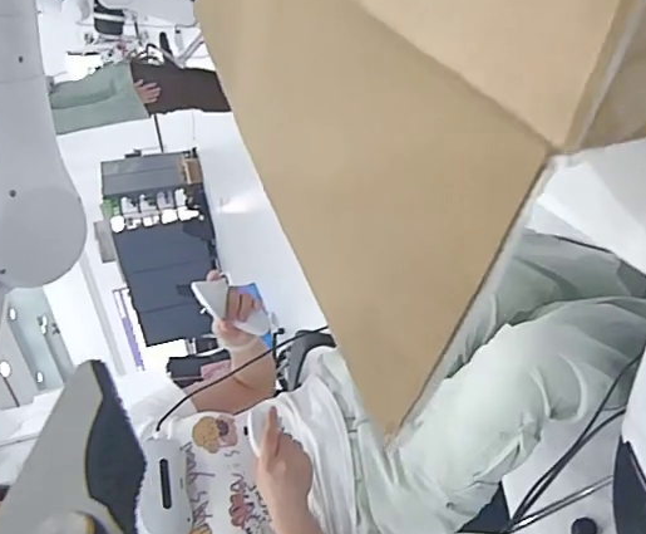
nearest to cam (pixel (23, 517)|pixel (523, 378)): pixel (23, 517)
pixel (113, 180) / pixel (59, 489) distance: 657 centimetres
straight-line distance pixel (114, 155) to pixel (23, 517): 683 centimetres
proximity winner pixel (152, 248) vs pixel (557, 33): pixel (557, 33)
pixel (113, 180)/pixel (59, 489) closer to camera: pixel (59, 489)
